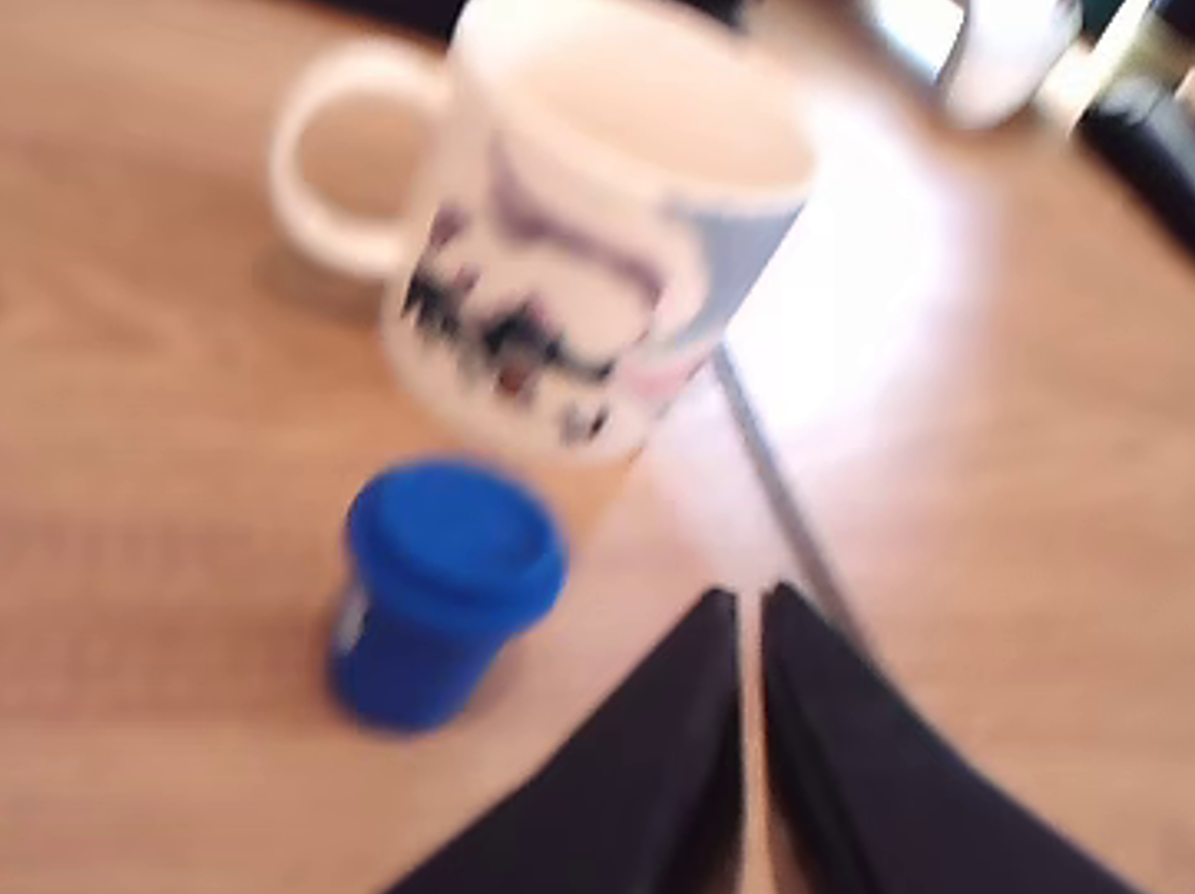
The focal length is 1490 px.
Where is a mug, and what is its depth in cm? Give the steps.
Location: (584, 203)
Edges: (321, 62), (731, 317)
Size in the image = √((731 − 321)² + (317 − 62)²) = 483 px
True size ≈ 9.9 cm
Distance from the camera = focal length × true size ÷ size in the image = 1490 × 9.9 ÷ 483 = 30.5 cm
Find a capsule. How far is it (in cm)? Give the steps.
Location: (431, 594)
Edges: (431, 728), (468, 466)
Size in the image = √((468 − 431)² + (728 − 466)²) = 265 px
True size ≈ 4.6 cm
Distance from the camera = focal length × true size ÷ size in the image = 1490 × 4.6 ÷ 265 = 25.9 cm
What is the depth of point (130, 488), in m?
0.280
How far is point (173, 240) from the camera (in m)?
0.342
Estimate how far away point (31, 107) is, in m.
0.360
